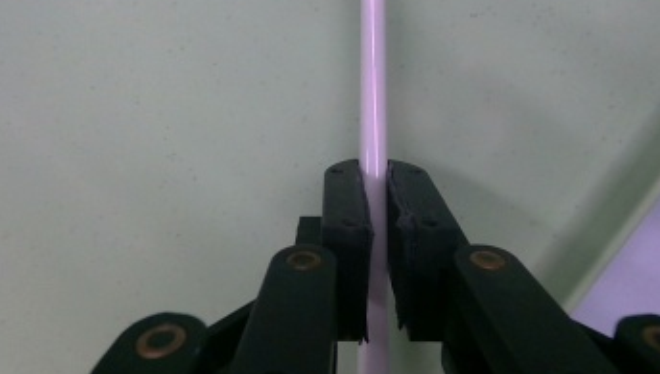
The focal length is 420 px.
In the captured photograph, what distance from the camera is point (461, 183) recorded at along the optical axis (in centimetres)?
11.0

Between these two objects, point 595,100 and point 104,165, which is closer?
point 595,100

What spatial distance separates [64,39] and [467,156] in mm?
125

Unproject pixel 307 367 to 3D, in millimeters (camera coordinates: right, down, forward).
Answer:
(-3, 22, 51)

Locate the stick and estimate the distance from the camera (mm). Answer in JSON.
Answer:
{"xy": [373, 56], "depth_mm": 110}

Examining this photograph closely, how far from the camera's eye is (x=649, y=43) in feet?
0.34

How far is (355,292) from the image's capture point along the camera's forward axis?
0.253 feet

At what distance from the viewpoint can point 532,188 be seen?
0.11m

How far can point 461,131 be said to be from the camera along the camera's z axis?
0.359ft

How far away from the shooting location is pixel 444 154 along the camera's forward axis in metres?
0.11

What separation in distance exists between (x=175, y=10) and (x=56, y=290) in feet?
0.30

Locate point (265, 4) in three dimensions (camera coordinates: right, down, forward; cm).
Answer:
(-1.8, -5.2, 11.7)

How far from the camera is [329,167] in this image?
0.11m

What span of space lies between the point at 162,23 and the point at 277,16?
35 mm

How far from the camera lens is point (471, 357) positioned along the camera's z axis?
67 millimetres

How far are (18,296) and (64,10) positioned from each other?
0.09m
